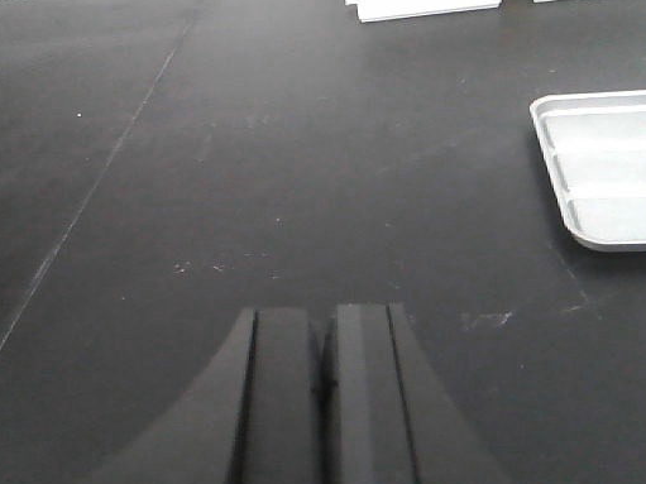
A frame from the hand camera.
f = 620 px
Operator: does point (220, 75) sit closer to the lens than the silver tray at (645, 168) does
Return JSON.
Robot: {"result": false}
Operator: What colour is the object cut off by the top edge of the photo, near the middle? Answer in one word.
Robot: White
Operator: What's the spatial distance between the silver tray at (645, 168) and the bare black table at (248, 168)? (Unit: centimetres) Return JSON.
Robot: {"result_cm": 23.3}
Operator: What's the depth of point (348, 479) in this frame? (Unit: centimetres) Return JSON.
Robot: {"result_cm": 7.6}
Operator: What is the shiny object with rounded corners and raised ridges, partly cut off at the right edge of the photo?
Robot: It is a metal tray.
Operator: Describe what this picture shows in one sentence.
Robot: A gripper points out over a dark, scuffed surface with a silver tray at the right and part of a white object at the top edge.
